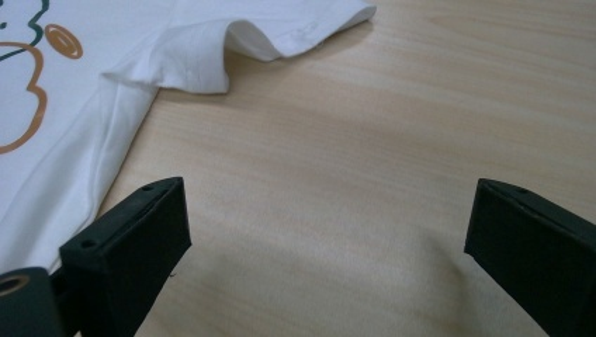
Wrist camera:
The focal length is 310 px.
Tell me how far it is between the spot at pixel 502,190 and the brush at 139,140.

brush not found

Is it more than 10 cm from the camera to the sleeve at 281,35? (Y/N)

Y

